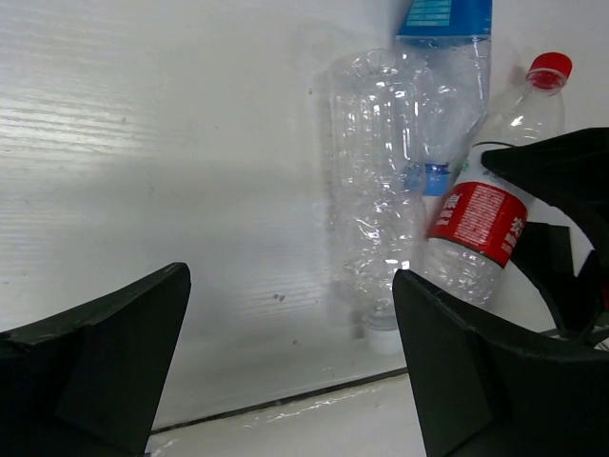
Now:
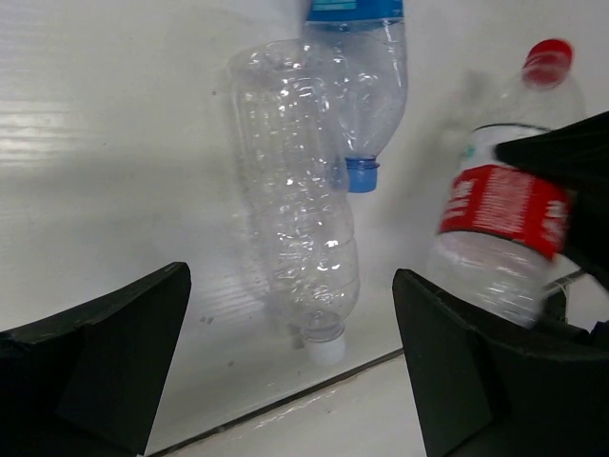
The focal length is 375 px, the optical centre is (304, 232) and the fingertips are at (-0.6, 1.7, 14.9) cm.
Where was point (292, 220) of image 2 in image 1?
[366, 213]
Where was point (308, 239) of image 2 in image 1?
[380, 233]
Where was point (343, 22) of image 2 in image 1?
[433, 37]
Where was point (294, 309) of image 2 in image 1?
[358, 298]
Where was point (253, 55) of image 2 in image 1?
[356, 60]
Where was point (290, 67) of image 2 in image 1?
[387, 72]
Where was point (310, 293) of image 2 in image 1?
[374, 285]
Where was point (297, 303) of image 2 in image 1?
[361, 292]
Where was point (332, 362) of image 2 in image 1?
[390, 351]
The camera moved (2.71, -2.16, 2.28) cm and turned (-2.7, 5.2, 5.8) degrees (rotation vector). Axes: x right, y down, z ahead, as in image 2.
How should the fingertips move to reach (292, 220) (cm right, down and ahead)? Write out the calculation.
Match in image 1: (366, 213)
Lens distortion: small
With the camera's turn undone = (366, 213) rotated by (2.7, -5.2, -5.8) degrees = (329, 191)
Shift in x = 329 - 292 = 37 px
Pixels from centre = 329 - 304 = 25 px
Depth = (focal length × move right - pixels from centre × move ahead) / shift = (375 × 2.71 - 25 × 2.28) / 37 = (1016.25 - 57) / 37 = 959.25 / 37 = 25.9 cm
Right of the camera = (x - centre x) × depth / focal length = (292 - 304) × 25.9 / 375 = -0.8 cm
Down from the camera = (y - centre y) × depth / focal length = (220 - 232) × 25.9 / 375 = -0.8 cm
From the fingertips = (right, down, depth) - fingertips = (-0.8, -0.8, 25.9) - (-0.6, 1.7, 14.9) = (-0.2, -2.5, 11.0) cm
Would closing now pinch that exact spot? no
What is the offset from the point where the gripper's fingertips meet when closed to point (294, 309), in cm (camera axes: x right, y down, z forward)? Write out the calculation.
Match in image 1: (358, 298)
Lens distortion: small
With the camera's turn undone = (358, 298) rotated by (2.7, -5.2, -5.8) degrees = (329, 275)
Shift in x = 329 - 294 = 35 px
Pixels from centre = 329 - 304 = 25 px
Depth = (focal length × move right - pixels from centre × move ahead) / shift = (375 × 2.71 - 25 × 2.28) / 35 = (1016.25 - 57) / 35 = 959.25 / 35 = 27.4 cm
Right of the camera = (x - centre x) × depth / focal length = (294 - 304) × 27.4 / 375 = -0.7 cm
Down from the camera = (y - centre y) × depth / focal length = (309 - 232) × 27.4 / 375 = 5.6 cm
From the fingertips = (right, down, depth) - fingertips = (-0.7, 5.6, 27.4) - (-0.6, 1.7, 14.9) = (-0.1, 3.9, 12.5) cm
Would closing now pinch that exact spot? no
